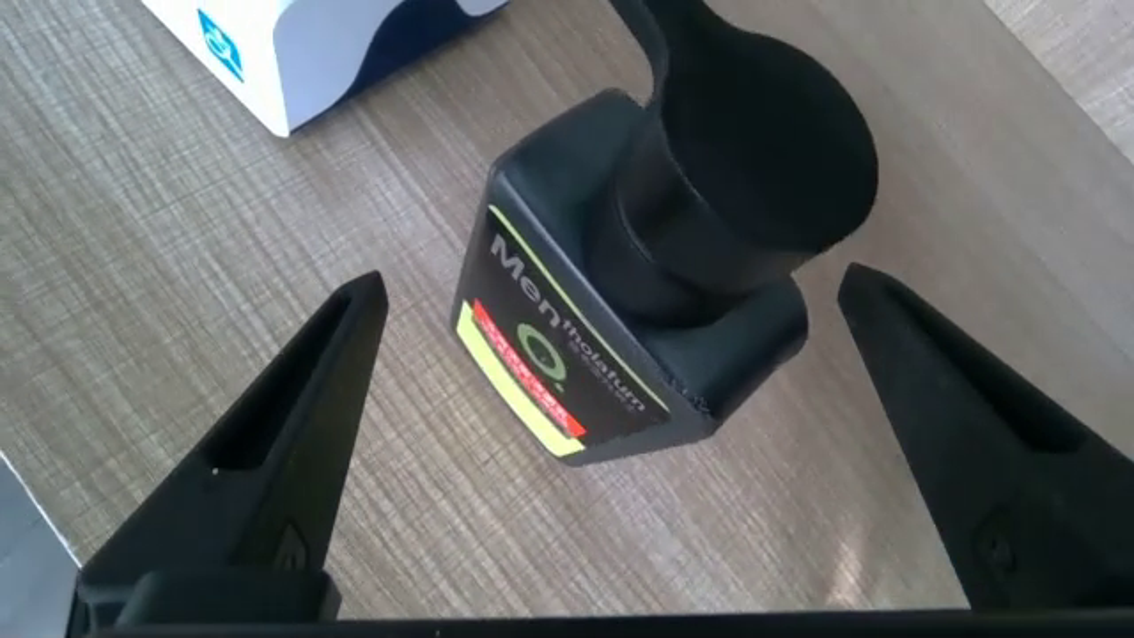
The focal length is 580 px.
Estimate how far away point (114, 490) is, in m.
0.156
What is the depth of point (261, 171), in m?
0.190
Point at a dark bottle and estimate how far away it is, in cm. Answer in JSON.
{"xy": [663, 204], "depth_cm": 7.5}
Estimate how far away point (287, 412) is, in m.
0.088
